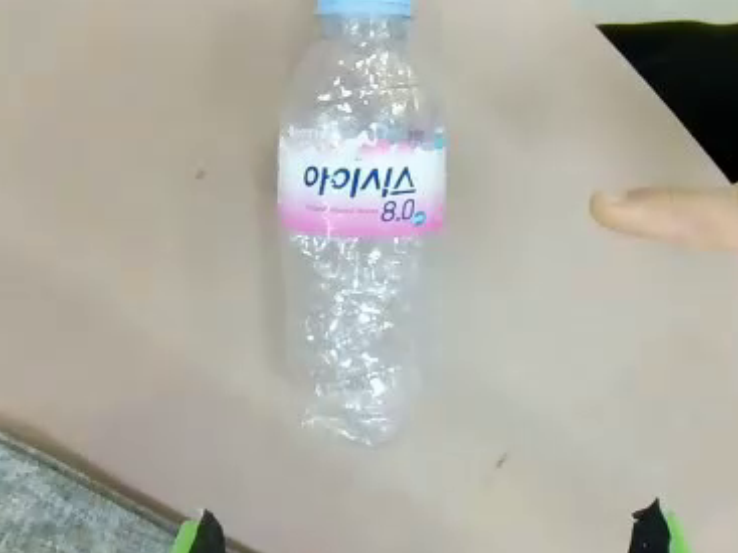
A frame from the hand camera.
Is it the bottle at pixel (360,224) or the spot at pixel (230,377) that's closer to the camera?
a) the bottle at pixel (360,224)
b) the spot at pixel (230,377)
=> a
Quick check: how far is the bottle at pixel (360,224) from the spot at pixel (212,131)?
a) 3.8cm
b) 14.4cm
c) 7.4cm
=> c
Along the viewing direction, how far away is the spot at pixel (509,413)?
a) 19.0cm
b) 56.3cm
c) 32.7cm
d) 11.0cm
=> c
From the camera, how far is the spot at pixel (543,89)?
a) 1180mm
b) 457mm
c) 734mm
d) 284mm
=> d
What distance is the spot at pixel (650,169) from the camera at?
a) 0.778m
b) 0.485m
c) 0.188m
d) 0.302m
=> d
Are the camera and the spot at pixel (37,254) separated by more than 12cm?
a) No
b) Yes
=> b
